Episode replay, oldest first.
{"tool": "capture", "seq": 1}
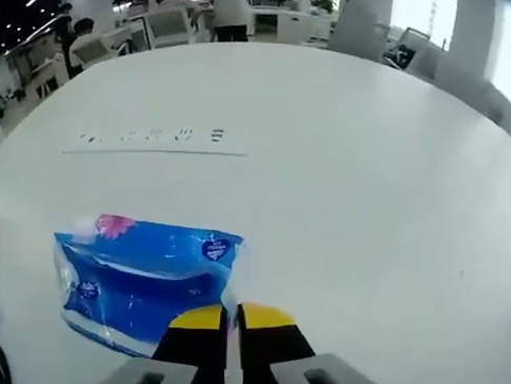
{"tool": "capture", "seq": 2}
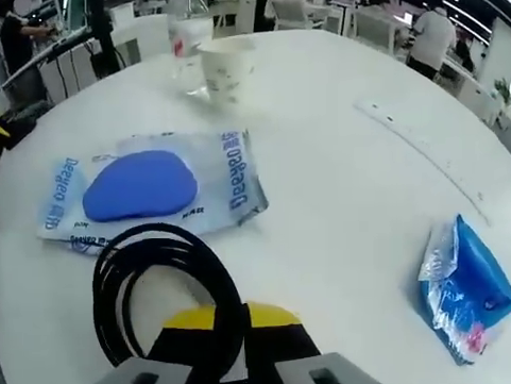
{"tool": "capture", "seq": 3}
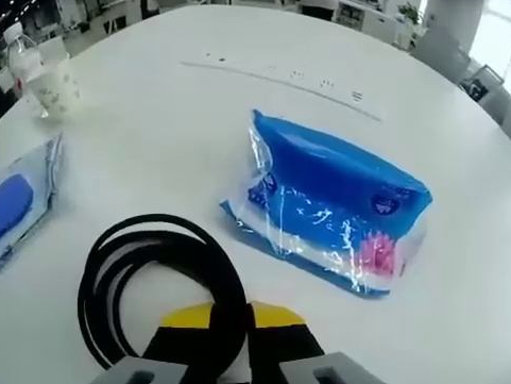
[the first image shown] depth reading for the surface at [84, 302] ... 10 centimetres
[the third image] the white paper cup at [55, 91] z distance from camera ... 18 centimetres
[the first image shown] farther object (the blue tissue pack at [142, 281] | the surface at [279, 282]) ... the surface at [279, 282]
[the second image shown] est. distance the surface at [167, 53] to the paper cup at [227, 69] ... 38 centimetres
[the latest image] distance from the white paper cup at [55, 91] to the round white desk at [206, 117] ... 21 centimetres
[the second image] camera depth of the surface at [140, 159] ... 19 centimetres
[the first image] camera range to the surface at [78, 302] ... 10 centimetres
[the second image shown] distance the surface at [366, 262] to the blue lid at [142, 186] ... 19 centimetres
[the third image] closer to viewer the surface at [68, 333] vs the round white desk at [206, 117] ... the surface at [68, 333]
